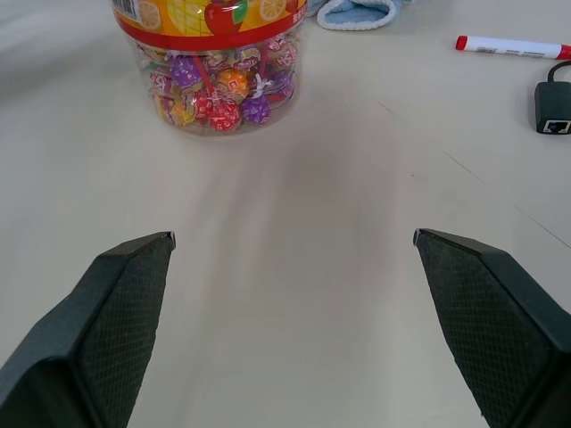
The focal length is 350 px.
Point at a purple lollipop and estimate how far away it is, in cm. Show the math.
Pixel: (185, 73)
Opposite edges: (179, 56), (190, 88)
Span in the image = √((190 - 179)² + (88 - 56)²) = 34 px
Actual span ≈ 2.3 cm
Depth = focal length × actual span / span in the image = 350 × 2.3 / 34 = 23.7 cm
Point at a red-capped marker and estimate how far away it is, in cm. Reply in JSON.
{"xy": [502, 46], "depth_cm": 33.7}
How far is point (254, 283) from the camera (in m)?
0.203
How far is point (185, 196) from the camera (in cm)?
25.2
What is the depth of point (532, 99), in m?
0.303
